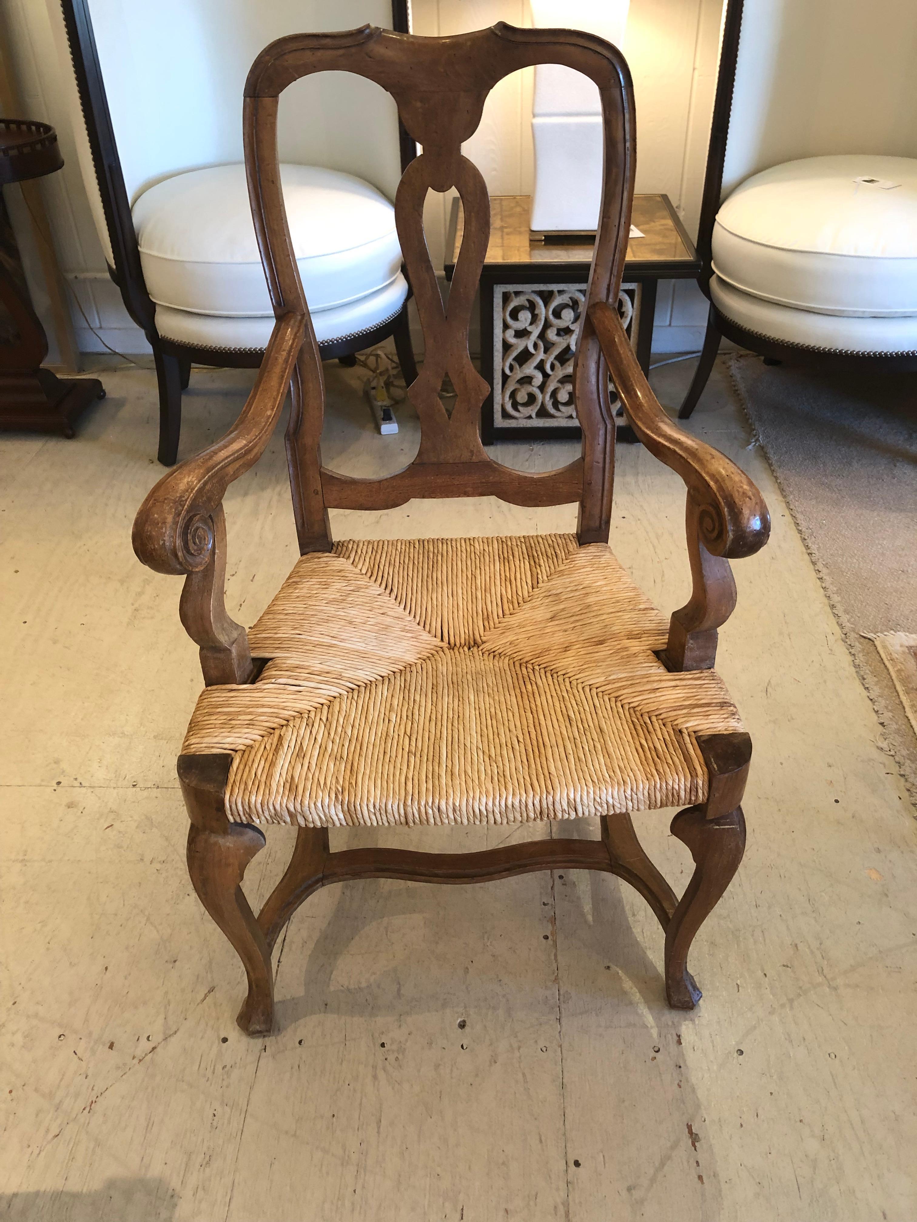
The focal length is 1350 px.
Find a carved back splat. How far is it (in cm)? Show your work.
Position in the image: (443, 130)
Edges: (428, 38), (454, 492)
Apparent size = sqrt((454 - 428)^2 + (492 - 38)^2) = 455 px
Real size: about 53.5 cm
Depth = focal length * real size / apparent size = 1350 * 53.5 / 455 = 158.7 cm
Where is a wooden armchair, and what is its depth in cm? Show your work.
Position in the image: (456, 611)
Edges: (434, 39), (464, 875)
Apparent size = sqrt((464 - 434)^2 + (875 - 39)^2) = 837 px
Real size: about 92.4 cm
Depth = focal length * real size / apparent size = 1350 * 92.4 / 837 = 149.0 cm
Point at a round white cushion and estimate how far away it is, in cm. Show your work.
Position in the image: (226, 241)
Edges: (138, 243), (395, 238)
Apparent size = sqrt((395 - 138)^2 + (243 - 238)^2) = 257 px
Real size: about 45.9 cm
Depth = focal length * real size / apparent size = 1350 * 45.9 / 257 = 241.1 cm
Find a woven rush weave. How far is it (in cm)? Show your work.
Position in the image: (461, 692)
Edges: (202, 697), (720, 682)
Apparent size = sqrt((720 - 202)^2 + (697 - 682)^2) = 518 px
Real size: about 55.0 cm
Depth = focal length * real size / apparent size = 1350 * 55.0 / 518 = 143.3 cm
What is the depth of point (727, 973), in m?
1.661
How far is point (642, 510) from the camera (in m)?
2.552
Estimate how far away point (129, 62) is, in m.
2.449
